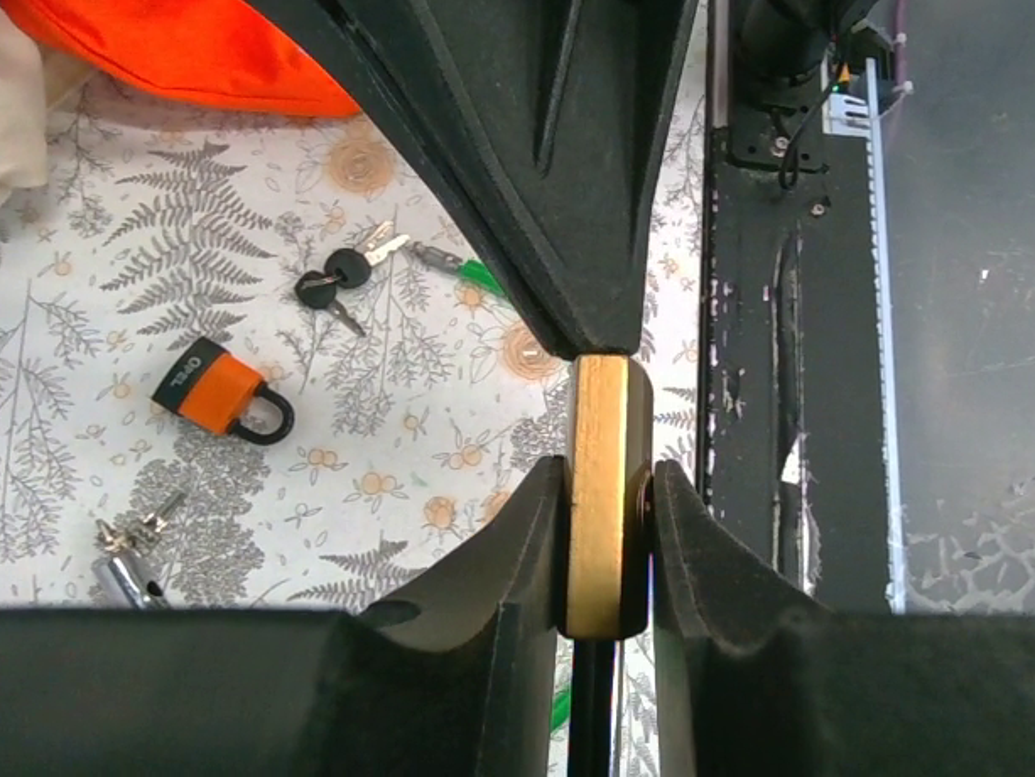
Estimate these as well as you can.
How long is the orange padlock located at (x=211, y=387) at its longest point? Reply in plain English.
2.8 inches or so.
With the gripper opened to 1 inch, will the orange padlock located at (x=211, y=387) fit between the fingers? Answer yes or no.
No.
